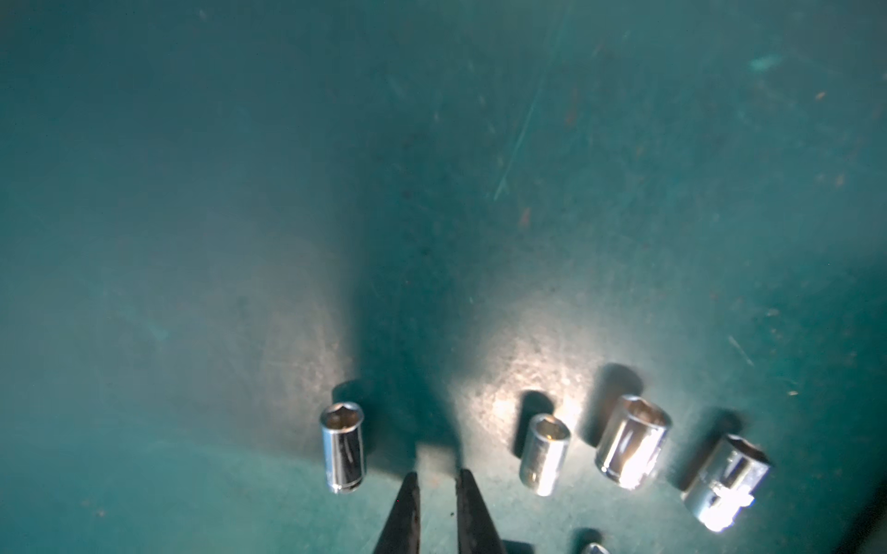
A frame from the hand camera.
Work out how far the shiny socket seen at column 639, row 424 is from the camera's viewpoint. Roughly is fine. 8 centimetres.
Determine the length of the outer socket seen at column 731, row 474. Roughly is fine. 3 centimetres.
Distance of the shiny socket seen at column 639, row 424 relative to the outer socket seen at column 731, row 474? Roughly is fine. 4 centimetres.
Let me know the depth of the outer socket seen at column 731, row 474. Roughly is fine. 9 centimetres.
